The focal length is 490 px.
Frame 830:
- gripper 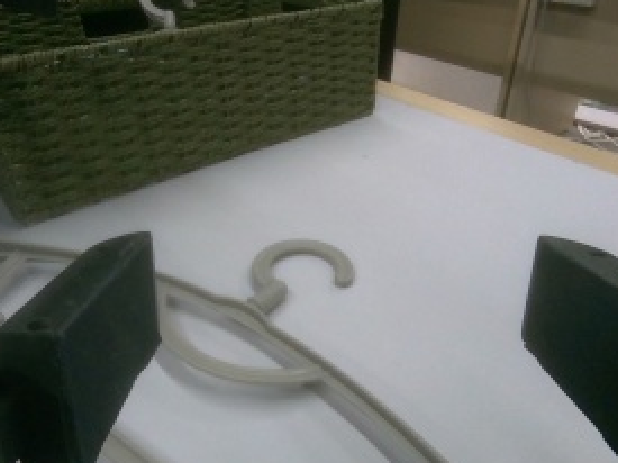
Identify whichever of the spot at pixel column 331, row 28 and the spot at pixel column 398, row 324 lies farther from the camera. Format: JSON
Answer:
{"value": "spot at pixel column 331, row 28"}
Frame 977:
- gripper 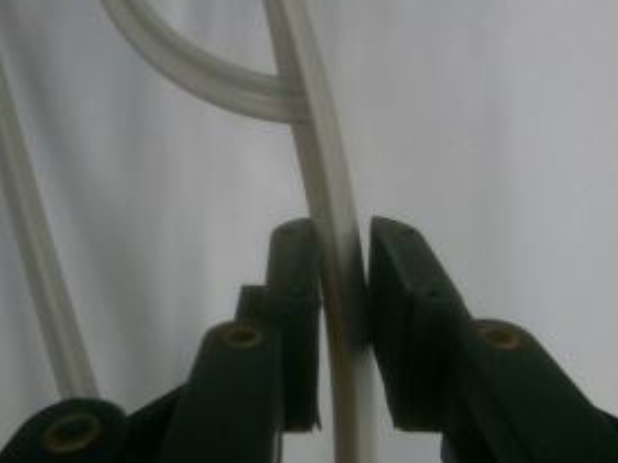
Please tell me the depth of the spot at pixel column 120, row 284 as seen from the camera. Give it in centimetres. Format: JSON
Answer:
{"value_cm": 16.7}
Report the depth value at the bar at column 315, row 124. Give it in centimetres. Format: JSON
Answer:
{"value_cm": 8.9}
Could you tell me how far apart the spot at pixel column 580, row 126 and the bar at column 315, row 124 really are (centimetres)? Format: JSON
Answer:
{"value_cm": 22.1}
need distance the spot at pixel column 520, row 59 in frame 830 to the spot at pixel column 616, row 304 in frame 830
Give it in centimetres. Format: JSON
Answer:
{"value_cm": 190.9}
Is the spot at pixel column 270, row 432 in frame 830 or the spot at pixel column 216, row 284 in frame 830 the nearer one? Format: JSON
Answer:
{"value": "spot at pixel column 270, row 432 in frame 830"}
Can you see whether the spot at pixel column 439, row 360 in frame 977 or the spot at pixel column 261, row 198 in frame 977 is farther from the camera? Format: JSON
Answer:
{"value": "spot at pixel column 261, row 198 in frame 977"}
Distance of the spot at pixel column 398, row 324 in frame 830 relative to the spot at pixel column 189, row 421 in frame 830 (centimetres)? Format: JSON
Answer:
{"value_cm": 12.5}
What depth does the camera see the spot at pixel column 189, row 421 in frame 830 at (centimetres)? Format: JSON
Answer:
{"value_cm": 22.8}
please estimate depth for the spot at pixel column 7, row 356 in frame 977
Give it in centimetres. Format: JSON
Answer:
{"value_cm": 15.2}
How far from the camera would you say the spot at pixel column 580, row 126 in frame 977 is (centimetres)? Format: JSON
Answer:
{"value_cm": 25.6}
